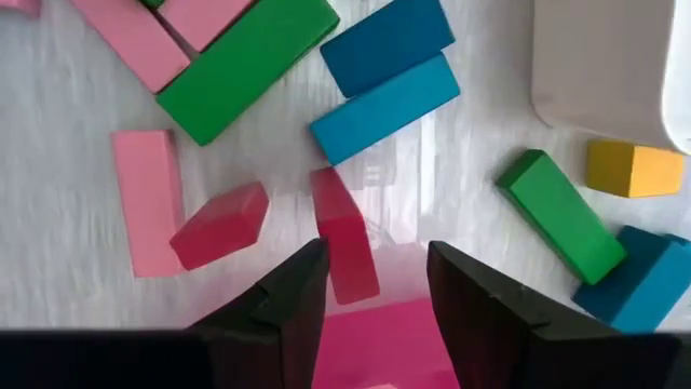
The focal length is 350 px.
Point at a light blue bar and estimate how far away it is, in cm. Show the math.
Pixel: (383, 108)
Edges: (320, 145), (451, 71)
Span in the image = √((451 − 320)² + (145 − 71)²) = 150 px
Physical span ≈ 7.5 cm
Depth = focal length × physical span ÷ span in the image = 350 × 7.5 ÷ 150 = 17.5 cm
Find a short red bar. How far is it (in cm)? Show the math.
Pixel: (343, 247)
Edges: (327, 238), (365, 229)
Span in the image = √((365 − 327)² + (238 − 229)²) = 39 px
Physical span ≈ 1.3 cm
Depth = focal length × physical span ÷ span in the image = 350 × 1.3 ÷ 39 = 11.7 cm
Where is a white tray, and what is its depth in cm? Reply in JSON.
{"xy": [605, 65], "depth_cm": 14.2}
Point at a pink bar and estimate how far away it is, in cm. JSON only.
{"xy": [146, 200], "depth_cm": 17.3}
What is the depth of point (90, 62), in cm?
16.9
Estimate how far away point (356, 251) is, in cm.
11.3
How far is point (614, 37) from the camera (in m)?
0.136
